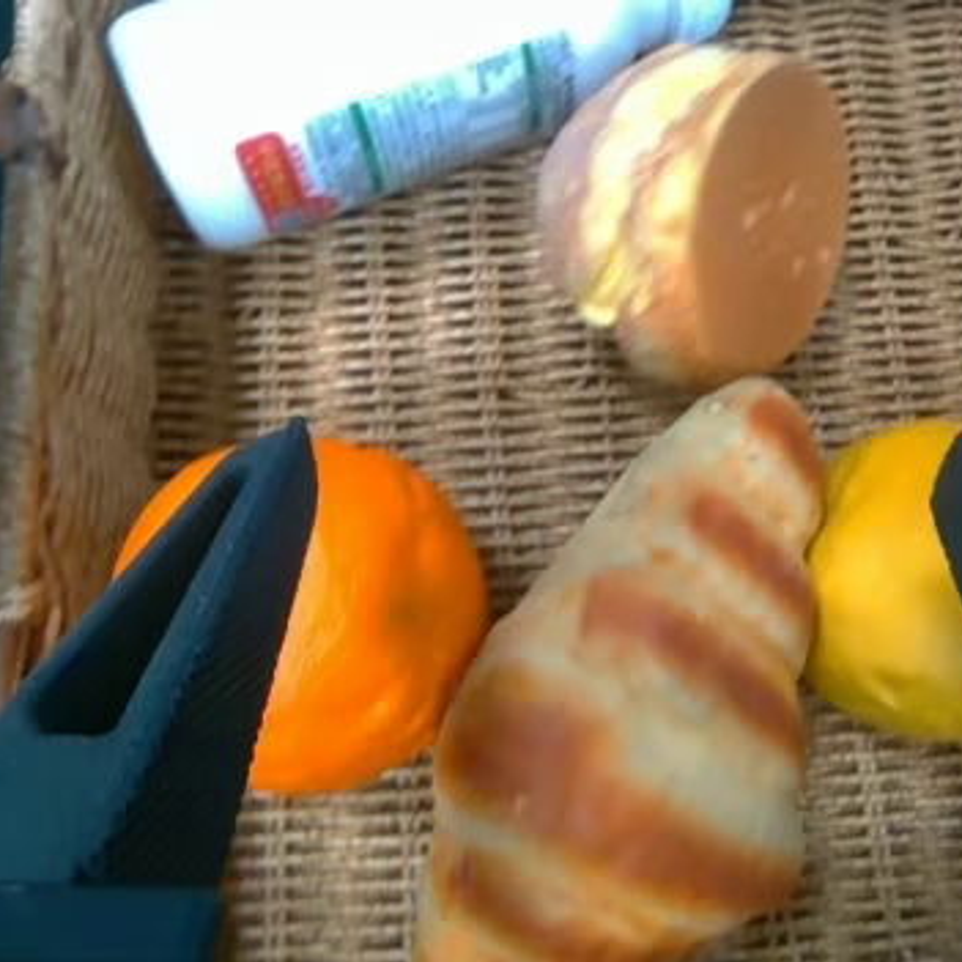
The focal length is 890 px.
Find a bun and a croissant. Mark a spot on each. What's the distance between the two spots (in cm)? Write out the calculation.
Bun: at (703, 206), depth ≈ 18.6 cm
Croissant: at (634, 713), depth ≈ 15.7 cm
Offset in the image plane ≈ 10.1 cm
Depth offset = 18.6 - 15.7 = 2.9 cm
Total distance = √(offset in the image plane² + depth offset²) = √(10.1² + 2.9²) = 10.5 cm
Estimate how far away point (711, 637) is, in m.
0.163
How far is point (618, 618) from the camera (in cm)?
16.3
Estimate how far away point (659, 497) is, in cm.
17.3
